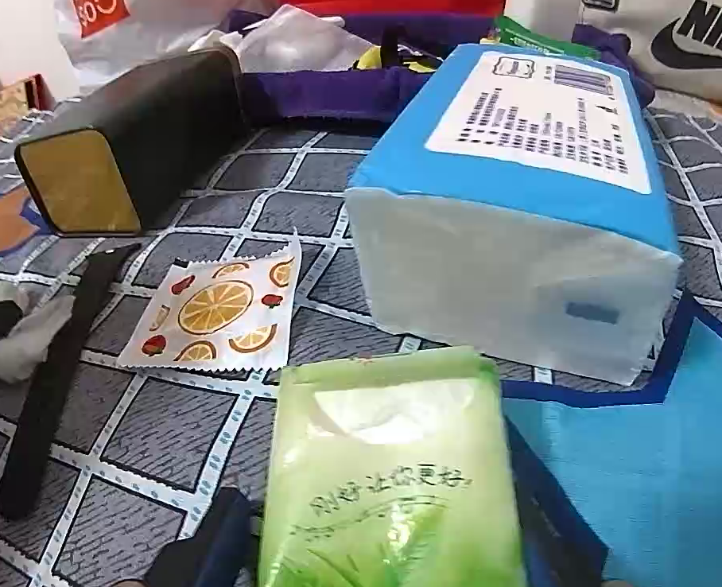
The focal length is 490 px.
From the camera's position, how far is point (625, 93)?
0.554ft

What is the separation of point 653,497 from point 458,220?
88 mm

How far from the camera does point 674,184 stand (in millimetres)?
222

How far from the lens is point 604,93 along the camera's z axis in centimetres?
16.6

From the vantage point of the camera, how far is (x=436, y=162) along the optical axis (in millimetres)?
128

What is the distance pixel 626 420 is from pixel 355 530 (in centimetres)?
8.6

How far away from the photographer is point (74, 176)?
0.687 feet

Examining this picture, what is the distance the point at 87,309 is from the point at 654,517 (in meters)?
0.22

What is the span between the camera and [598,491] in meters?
0.11

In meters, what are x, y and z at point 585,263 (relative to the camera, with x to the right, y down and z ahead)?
(0.055, -0.009, 0.113)

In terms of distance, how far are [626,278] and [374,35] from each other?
39.9 centimetres

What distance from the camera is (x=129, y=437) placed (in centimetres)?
13.6

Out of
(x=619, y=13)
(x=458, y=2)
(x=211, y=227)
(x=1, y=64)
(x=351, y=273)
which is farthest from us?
(x=1, y=64)

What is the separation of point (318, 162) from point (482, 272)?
151 mm

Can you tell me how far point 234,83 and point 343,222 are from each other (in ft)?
0.45

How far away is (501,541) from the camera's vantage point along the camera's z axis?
8.5 centimetres

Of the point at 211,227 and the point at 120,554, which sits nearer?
the point at 120,554

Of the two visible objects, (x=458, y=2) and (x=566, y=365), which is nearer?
(x=566, y=365)

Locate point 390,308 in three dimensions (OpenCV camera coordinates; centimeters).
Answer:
(0.9, 0.4, 15.1)

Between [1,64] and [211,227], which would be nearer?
[211,227]

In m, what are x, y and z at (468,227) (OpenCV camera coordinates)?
(0.027, -0.017, 0.120)

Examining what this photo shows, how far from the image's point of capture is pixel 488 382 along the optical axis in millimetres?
110

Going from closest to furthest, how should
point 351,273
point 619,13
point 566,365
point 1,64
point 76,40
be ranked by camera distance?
point 566,365
point 351,273
point 619,13
point 76,40
point 1,64
